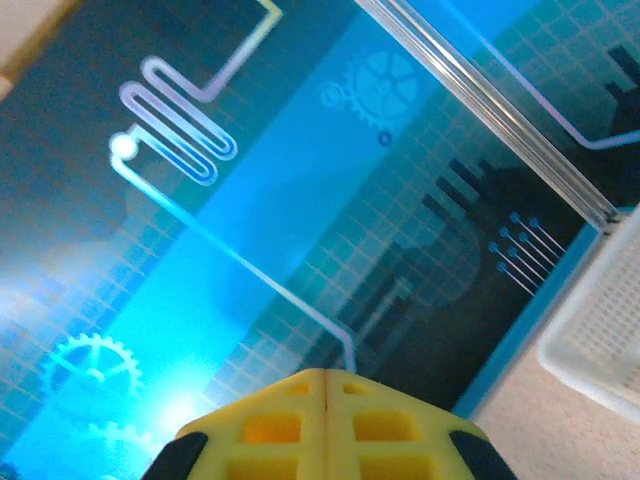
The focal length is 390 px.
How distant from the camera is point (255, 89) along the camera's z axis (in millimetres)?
662

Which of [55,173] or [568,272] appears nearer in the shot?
[55,173]

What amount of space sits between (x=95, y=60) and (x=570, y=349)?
824 mm

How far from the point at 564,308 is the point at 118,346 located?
688 mm

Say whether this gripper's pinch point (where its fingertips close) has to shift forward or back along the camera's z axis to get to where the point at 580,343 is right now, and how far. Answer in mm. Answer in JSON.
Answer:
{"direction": "forward", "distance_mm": 433}

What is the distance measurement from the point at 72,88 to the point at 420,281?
669 mm

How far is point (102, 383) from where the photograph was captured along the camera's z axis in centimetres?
64.7

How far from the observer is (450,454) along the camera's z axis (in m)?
0.057

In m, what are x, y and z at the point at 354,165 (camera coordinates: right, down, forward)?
(0.059, -0.140, 0.698)

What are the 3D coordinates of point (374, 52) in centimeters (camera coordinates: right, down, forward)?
(9.4, -34.1, 69.3)

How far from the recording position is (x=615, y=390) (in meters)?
0.502

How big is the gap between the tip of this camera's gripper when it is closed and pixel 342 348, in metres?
0.637

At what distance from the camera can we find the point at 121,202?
63.7 centimetres

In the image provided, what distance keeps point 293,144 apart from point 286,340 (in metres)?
0.343

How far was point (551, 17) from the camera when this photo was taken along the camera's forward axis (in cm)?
52.0

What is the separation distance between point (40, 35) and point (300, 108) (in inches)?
16.35

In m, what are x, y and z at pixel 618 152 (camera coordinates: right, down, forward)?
(0.488, -0.150, 0.636)

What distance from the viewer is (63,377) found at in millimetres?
637

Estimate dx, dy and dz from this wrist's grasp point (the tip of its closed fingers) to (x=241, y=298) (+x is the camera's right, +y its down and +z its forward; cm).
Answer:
(-13.9, 5.9, 58.4)

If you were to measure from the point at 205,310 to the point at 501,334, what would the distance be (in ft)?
1.849

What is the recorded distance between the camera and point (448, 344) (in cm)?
74.5

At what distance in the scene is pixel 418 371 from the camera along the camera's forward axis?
738mm

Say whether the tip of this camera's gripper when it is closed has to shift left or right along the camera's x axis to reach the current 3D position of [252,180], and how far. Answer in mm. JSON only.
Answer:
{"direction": "left", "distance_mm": 119}

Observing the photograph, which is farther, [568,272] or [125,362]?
[568,272]
